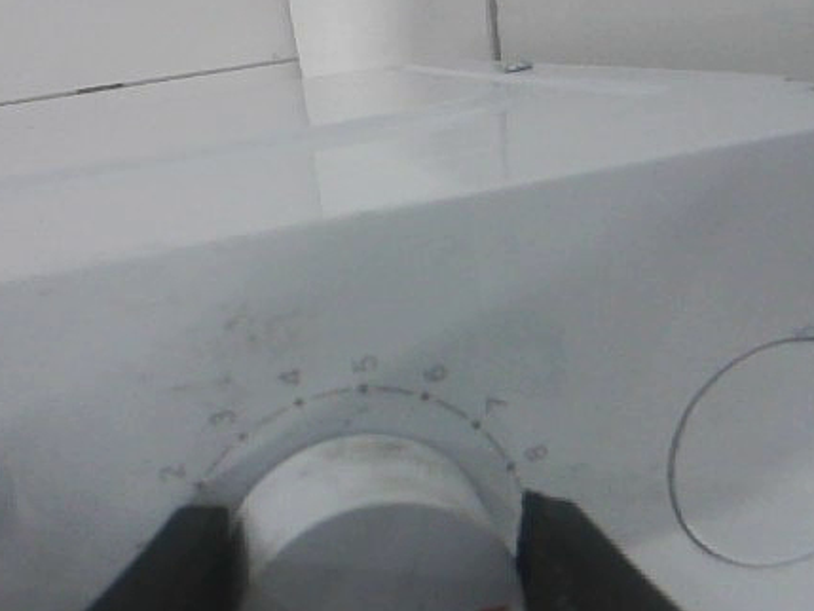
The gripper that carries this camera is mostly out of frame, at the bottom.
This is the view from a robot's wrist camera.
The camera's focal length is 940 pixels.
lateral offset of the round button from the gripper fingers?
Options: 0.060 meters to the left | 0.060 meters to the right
0.060 meters to the right
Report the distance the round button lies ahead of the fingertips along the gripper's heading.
0.020 meters.
